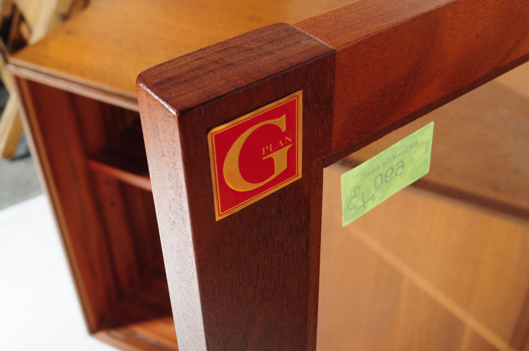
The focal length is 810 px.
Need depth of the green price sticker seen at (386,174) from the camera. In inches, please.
10.2 inches from the camera.
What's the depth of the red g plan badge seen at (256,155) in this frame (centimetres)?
Close to 20.8 centimetres.
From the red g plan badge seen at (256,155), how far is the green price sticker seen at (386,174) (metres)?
Looks like 0.066 metres.
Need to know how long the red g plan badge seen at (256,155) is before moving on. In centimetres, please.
Best guess, 3.8 centimetres.
